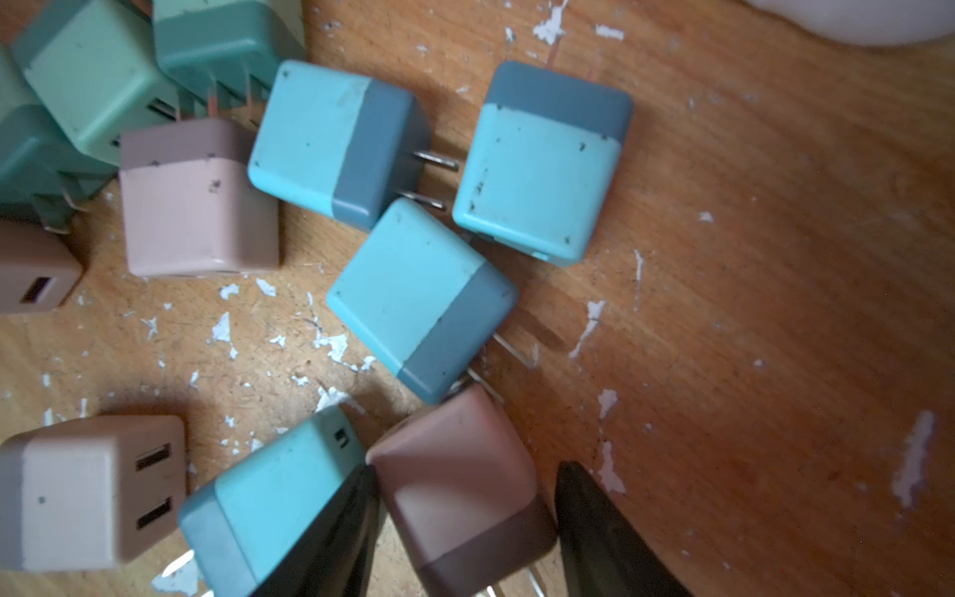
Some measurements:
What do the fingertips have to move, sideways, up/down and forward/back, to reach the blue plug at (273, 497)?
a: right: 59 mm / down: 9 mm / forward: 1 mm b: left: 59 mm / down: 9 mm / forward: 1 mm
b
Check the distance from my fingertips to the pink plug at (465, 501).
13 mm
